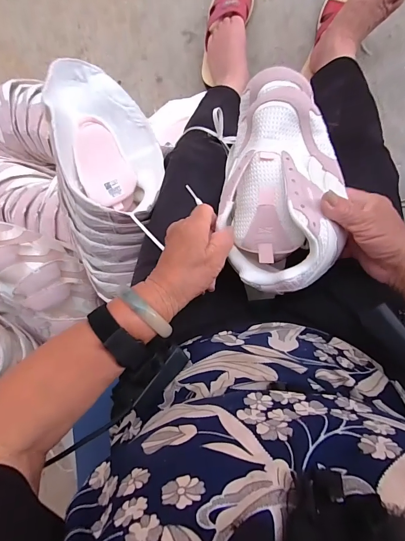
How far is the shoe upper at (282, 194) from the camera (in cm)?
35.1
